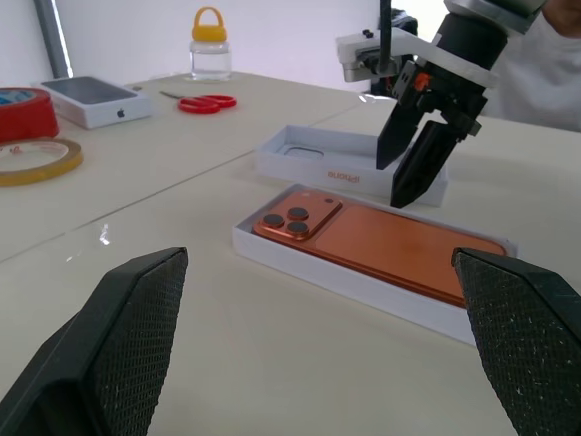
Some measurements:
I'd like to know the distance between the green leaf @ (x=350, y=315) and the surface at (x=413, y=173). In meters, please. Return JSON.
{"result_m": null}
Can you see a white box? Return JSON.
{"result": true}
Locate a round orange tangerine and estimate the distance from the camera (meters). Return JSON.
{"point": null, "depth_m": null}
